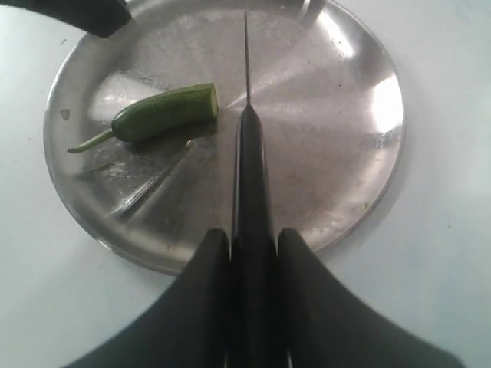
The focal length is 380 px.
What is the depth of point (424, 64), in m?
0.317
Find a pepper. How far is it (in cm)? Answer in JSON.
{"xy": [165, 113], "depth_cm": 27.6}
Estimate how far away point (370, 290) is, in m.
0.236
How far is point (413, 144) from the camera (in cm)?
28.2
